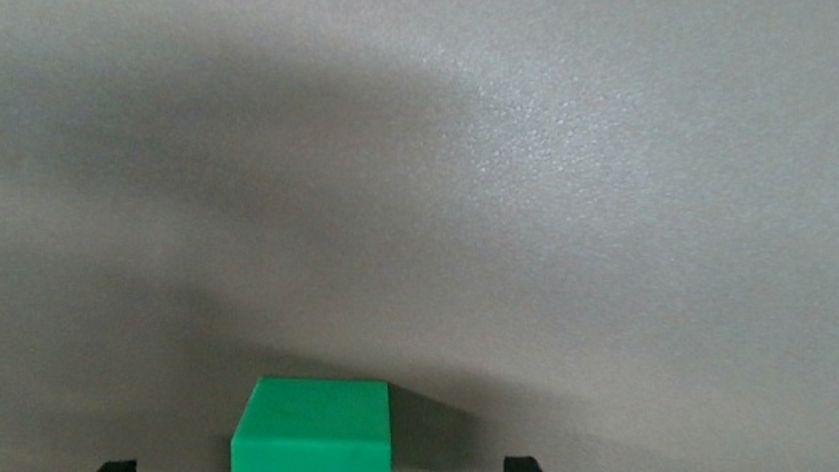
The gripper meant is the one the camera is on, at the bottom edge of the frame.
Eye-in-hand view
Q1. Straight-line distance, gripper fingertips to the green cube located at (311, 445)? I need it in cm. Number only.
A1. 3.5

